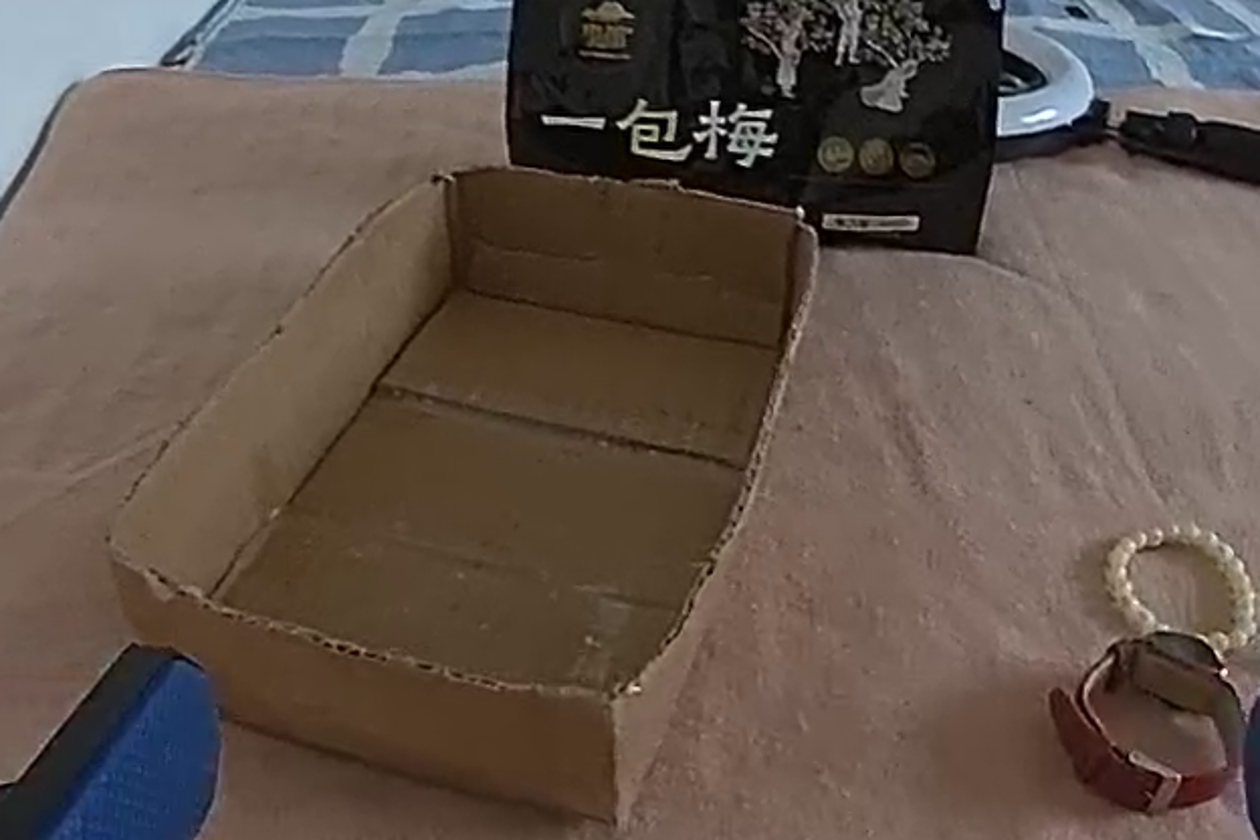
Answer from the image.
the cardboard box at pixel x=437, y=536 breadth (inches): 7.2
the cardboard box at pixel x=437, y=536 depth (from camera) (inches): 16.5
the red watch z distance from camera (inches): 14.4
